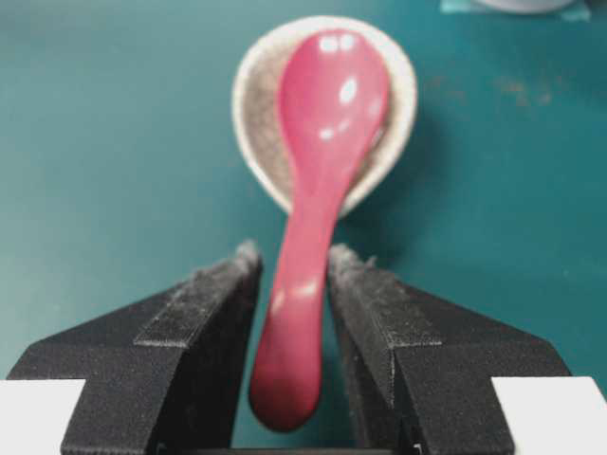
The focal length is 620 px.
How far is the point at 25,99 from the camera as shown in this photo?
0.241 metres

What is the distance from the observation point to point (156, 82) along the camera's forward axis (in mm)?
246

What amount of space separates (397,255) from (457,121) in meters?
0.069

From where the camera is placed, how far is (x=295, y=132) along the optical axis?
20.8 cm

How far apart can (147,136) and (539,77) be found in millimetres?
158

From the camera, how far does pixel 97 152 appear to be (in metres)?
0.223

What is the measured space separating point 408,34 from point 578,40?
7.4 cm

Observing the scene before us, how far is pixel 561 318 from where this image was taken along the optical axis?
18.5 cm

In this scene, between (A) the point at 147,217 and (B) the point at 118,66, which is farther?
(B) the point at 118,66

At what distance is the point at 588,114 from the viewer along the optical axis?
0.239 metres

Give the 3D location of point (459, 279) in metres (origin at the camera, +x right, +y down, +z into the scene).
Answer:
(0.050, 0.013, 0.192)

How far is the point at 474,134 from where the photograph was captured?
231 mm

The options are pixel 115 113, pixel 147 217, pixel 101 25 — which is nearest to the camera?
pixel 147 217

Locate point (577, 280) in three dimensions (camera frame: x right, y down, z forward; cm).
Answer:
(8.7, 1.4, 19.3)

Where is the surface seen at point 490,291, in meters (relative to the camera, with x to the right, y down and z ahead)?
(0.059, 0.017, 0.189)

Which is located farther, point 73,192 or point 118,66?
point 118,66

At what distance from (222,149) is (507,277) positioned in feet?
0.355

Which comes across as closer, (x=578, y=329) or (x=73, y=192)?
(x=578, y=329)

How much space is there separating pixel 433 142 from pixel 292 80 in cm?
5.7

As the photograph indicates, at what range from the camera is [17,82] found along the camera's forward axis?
0.807 ft

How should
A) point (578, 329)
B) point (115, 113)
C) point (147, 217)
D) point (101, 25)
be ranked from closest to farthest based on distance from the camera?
point (578, 329) < point (147, 217) < point (115, 113) < point (101, 25)

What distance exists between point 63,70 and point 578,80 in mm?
210

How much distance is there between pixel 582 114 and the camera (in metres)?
0.239
